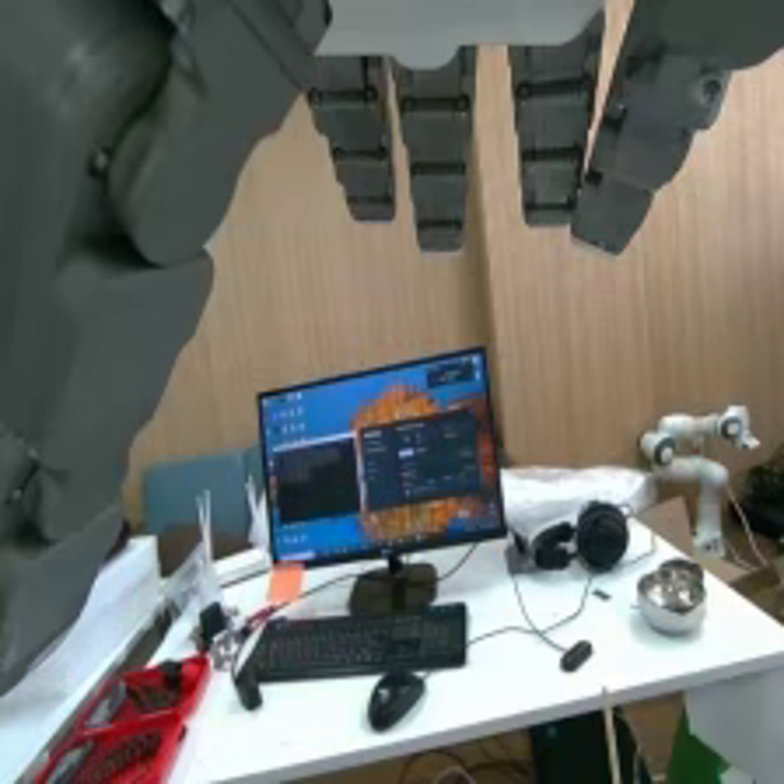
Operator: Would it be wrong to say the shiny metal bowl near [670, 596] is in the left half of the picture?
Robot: yes
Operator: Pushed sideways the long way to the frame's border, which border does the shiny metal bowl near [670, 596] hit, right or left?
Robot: left
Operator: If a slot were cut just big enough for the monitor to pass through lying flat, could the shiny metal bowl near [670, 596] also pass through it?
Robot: yes
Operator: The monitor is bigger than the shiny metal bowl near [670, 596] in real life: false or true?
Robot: true
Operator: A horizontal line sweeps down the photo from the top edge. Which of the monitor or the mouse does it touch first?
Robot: the monitor
